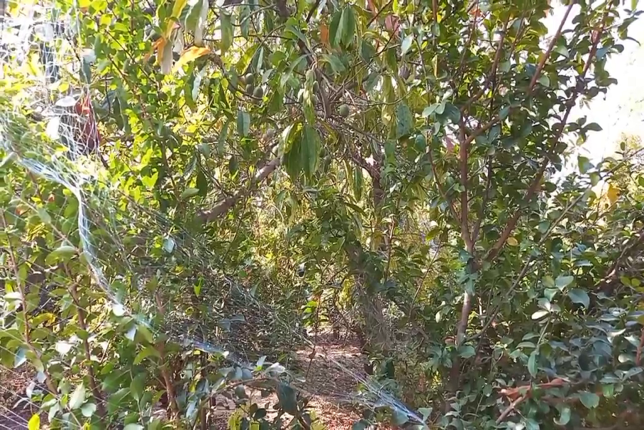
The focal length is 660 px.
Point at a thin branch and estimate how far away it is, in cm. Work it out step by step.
Location: (554, 144)
Edges: (491, 258), (607, 15)
Apparent size = sqrt((607 - 491)^2 + (258 - 15)^2) = 269 px
Real size ≈ 98.0 cm
Depth = focal length * real size / apparent size = 660 * 98.0 / 269 = 240.4 cm
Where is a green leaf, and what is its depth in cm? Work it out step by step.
Location: (310, 149)
Edges: (310, 125), (310, 176)
Apparent size = 176 - 125 = 51 px
Real size ≈ 15.6 cm
Depth = focal length * real size / apparent size = 660 * 15.6 / 51 = 201.9 cm
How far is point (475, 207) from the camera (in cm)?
250.8
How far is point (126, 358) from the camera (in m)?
2.090
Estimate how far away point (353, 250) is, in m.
2.656
